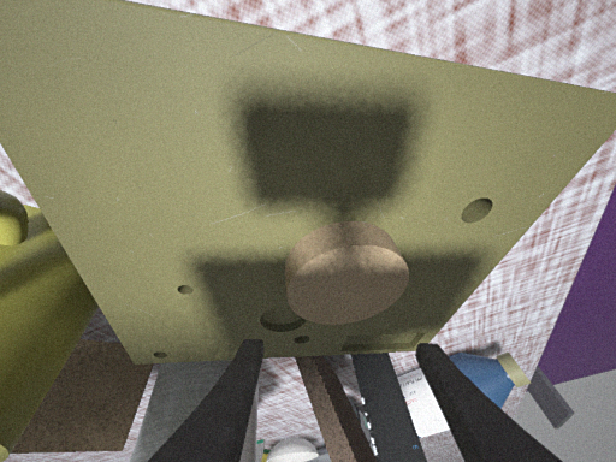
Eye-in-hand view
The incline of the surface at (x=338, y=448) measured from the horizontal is 90°.
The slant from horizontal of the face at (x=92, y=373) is 90°.
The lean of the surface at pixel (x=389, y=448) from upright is 0°.
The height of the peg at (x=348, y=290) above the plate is 1.4 cm.
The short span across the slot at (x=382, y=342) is 2.1 cm.
